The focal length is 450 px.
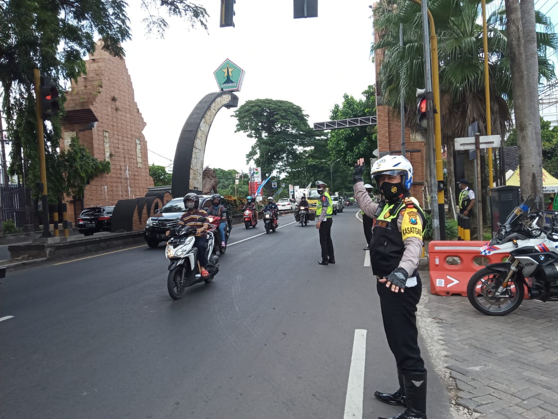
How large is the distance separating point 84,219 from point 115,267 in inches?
481

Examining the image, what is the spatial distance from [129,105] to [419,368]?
35.4m

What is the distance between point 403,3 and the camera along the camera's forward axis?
1551 centimetres

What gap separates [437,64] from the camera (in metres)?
9.94

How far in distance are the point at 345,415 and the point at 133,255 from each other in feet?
35.8

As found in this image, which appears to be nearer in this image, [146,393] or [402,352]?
[402,352]

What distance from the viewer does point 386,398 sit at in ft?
11.5

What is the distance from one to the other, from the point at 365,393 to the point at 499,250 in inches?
128

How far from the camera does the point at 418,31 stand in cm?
1498

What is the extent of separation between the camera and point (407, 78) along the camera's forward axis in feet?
48.6

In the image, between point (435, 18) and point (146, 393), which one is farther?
point (435, 18)

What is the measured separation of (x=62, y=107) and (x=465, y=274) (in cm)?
1733

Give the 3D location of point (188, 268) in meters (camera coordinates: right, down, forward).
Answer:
(-1.51, 0.98, 7.49)

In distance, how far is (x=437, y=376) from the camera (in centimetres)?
402

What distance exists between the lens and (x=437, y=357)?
4473 mm

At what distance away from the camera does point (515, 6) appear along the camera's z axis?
8.15 meters

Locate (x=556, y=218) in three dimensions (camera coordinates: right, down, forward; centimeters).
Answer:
(410, 14, 667)

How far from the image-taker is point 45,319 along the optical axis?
19.9 feet

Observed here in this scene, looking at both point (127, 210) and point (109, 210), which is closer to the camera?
point (127, 210)

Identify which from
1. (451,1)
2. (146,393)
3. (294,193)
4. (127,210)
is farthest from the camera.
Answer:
(294,193)

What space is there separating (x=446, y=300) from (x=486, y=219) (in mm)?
9899

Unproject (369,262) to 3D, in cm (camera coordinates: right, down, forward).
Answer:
(210, 123, 1052)

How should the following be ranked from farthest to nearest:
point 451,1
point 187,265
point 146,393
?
point 451,1, point 187,265, point 146,393
